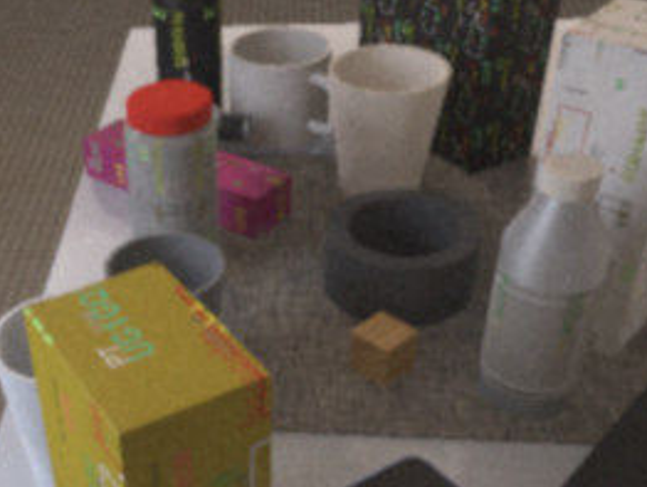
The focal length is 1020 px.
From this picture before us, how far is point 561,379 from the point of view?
0.62 meters

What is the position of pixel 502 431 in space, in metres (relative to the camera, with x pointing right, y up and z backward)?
(0.105, -0.112, -0.620)

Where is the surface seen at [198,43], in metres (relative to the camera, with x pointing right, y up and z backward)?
(-0.108, 0.171, -0.891)

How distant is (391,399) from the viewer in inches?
25.20

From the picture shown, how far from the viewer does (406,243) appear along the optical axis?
2.528 ft

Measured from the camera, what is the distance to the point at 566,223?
0.57 metres

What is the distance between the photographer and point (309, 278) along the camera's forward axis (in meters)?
0.75

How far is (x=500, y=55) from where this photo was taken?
832mm

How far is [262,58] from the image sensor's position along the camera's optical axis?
0.96 metres

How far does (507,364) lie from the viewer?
617 mm
